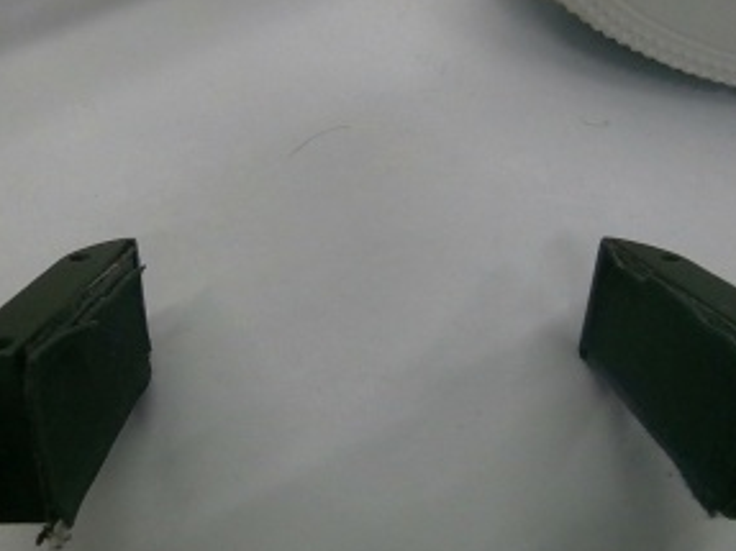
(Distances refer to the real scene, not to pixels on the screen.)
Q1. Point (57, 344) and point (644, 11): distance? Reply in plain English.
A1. From point (57, 344) to point (644, 11) it is 14.0cm.

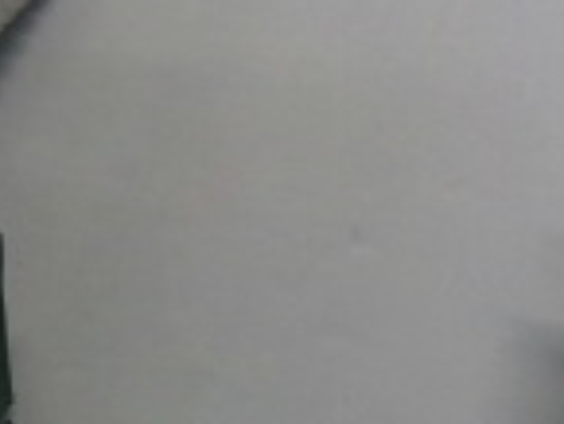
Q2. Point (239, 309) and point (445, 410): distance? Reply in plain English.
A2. From point (239, 309) to point (445, 410) it is 2.9cm.

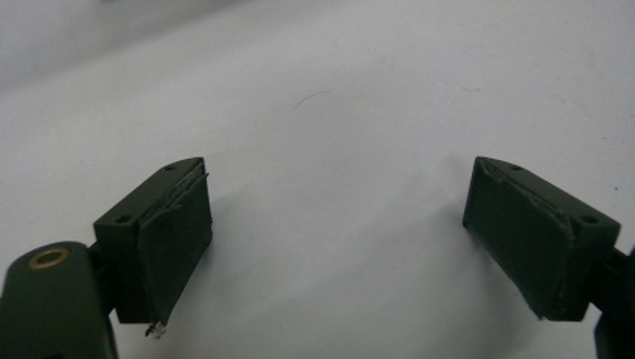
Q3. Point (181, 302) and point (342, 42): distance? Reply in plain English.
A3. From point (181, 302) to point (342, 42) it is 11.8cm.

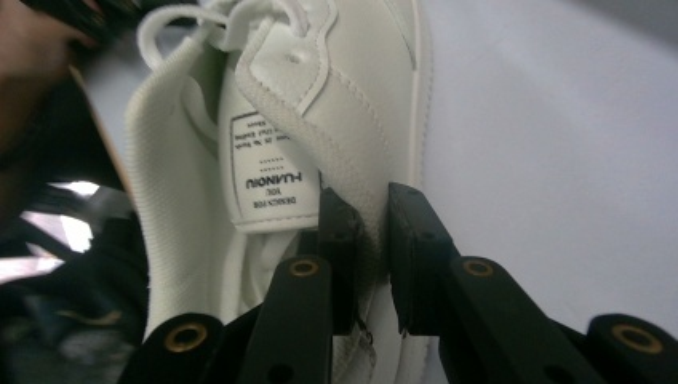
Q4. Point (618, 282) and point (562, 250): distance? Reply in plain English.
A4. From point (618, 282) to point (562, 250) it is 2.2cm.

